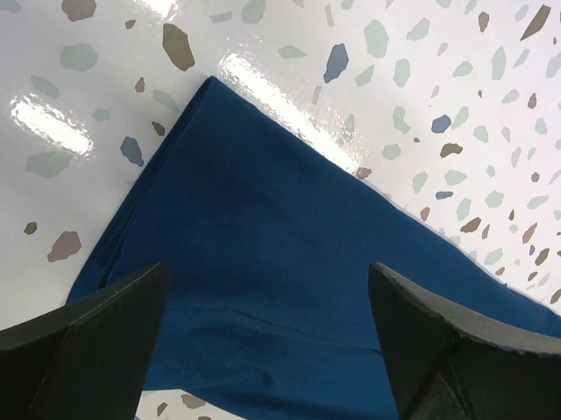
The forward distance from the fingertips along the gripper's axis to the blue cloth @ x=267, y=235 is 51 mm.
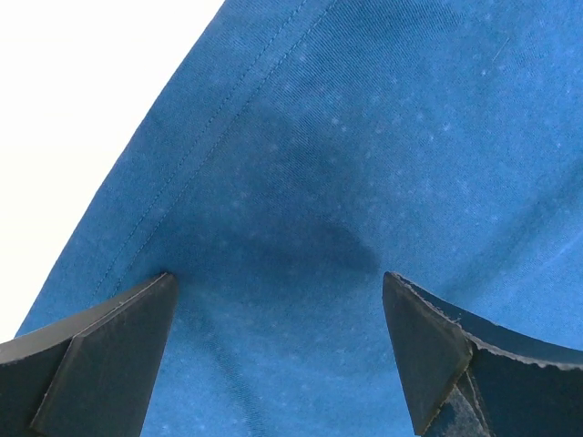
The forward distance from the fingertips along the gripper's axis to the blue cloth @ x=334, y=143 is 29 mm.
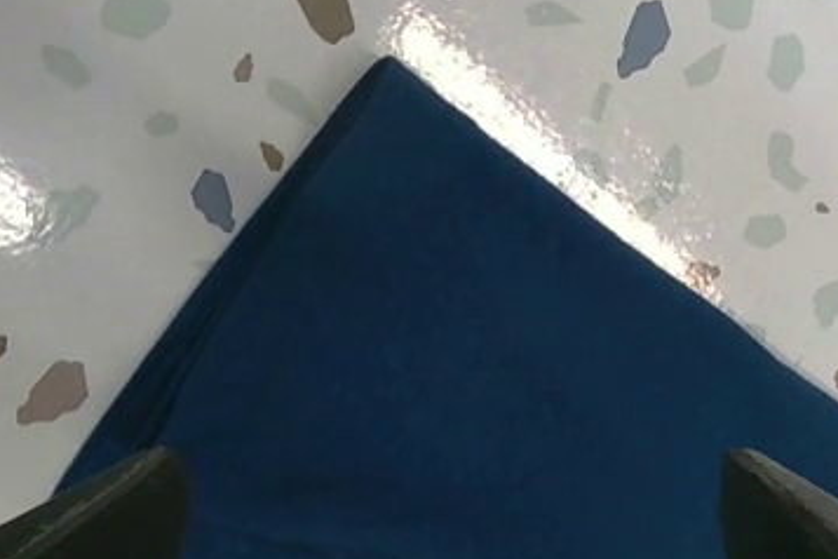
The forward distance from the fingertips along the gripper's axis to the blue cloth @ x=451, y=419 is 68 mm.
